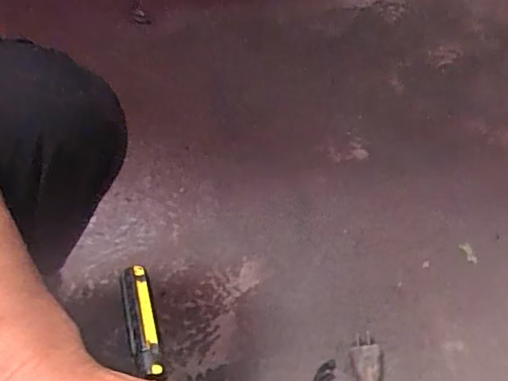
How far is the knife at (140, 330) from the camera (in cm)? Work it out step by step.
Edge pixels: (132, 265), (151, 379)
Physical span across the view ≈ 7.1 cm
Span in the image = √((151 − 132)² + (379 − 265)²) = 116 px
Focal length ≈ 530 px
Distance = focal length × physical span / span in the image = 530 × 7.1 / 116 = 32.4 cm
